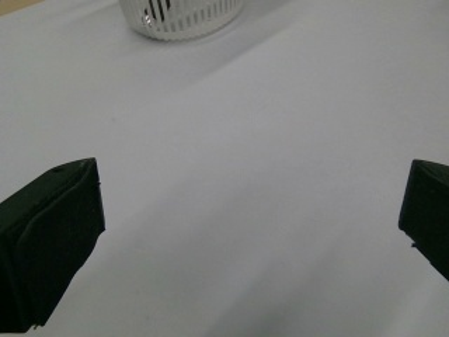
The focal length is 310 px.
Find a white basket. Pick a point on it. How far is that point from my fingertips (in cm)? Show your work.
Where the fingertips would meet: at (257, 174), depth ≈ 11.2 cm
White basket: at (164, 18), depth ≈ 26.3 cm
Ahead = object depth - fingertip depth = 26.3 - 11.2 = 15.1 cm
Right of the fingertips ≈ -6.6 cm
Down from the fingertips ≈ -13.2 cm
Straight-line distance = sqrt(ahead^2 + right^2 + down^2) = sqrt(15.1^2 + (-6.6)^2 + (-13.2)^2) = 21.1 cm
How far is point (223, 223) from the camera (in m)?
0.170
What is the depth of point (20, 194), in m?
0.070
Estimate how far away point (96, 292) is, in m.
0.149
